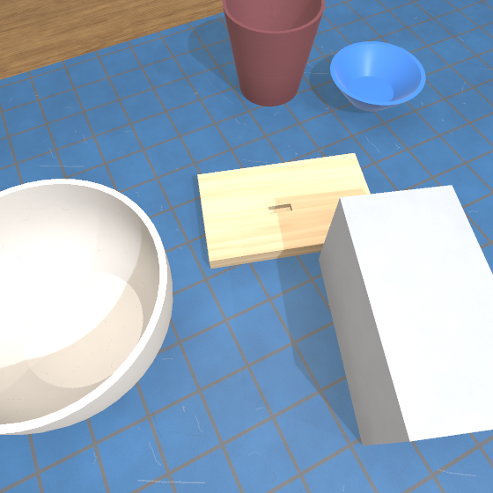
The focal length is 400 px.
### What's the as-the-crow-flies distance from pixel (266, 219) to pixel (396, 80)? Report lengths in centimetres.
22

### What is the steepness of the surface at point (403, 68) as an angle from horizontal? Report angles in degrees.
52

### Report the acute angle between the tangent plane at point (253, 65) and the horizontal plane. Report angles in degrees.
81

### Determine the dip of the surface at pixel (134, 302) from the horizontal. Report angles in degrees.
1

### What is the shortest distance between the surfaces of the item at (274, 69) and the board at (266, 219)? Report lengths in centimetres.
8

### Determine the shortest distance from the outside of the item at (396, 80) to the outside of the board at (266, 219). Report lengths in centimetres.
5

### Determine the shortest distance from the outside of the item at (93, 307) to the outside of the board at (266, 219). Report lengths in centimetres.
4

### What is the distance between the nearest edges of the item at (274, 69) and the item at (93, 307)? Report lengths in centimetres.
18

